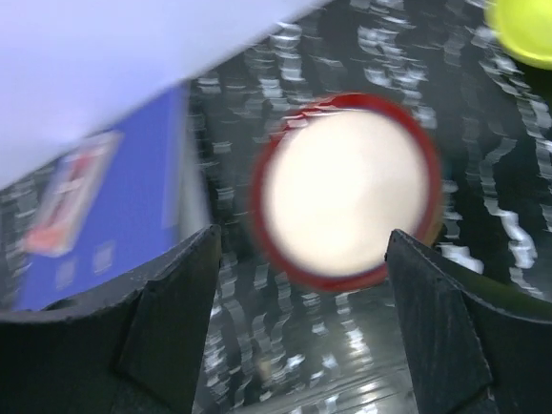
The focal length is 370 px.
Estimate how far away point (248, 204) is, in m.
0.471
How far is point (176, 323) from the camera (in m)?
0.101
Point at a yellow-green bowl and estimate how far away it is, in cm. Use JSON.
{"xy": [549, 9], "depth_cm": 32.7}
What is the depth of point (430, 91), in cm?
39.0
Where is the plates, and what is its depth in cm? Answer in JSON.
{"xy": [341, 190], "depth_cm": 39.4}
